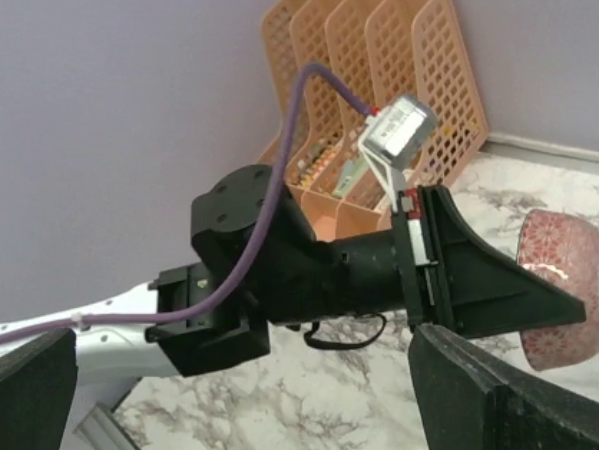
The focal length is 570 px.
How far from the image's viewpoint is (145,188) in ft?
2.999

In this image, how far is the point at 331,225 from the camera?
0.942 m

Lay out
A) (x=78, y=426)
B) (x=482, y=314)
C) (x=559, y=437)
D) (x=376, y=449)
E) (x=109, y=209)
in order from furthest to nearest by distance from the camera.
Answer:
(x=78, y=426) → (x=109, y=209) → (x=376, y=449) → (x=482, y=314) → (x=559, y=437)

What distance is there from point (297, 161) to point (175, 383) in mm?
441

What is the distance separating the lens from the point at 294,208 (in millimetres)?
357

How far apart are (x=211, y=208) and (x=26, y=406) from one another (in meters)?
0.249

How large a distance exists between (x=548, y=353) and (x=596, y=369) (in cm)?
31.7

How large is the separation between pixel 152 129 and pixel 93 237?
19.4 centimetres

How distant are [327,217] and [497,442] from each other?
85.6cm

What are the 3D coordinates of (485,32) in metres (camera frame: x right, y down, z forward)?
(0.255, -0.265, 0.810)

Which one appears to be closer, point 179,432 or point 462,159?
point 179,432

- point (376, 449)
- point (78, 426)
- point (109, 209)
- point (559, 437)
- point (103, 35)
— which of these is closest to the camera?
point (559, 437)

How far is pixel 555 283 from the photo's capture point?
0.370 m

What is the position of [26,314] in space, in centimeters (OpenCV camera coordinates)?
(-41.6, 13.6, 82.8)

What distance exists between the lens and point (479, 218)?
0.852m

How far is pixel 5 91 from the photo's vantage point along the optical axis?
73.8 centimetres

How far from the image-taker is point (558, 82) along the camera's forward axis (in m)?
0.791

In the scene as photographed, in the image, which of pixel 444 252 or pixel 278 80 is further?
pixel 278 80

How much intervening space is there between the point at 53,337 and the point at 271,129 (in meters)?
0.949

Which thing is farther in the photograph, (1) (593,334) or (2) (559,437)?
(1) (593,334)

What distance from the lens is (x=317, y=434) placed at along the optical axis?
738 mm

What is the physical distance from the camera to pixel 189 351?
1.314 ft

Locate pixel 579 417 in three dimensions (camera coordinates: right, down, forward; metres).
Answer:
(0.041, 0.029, 0.083)
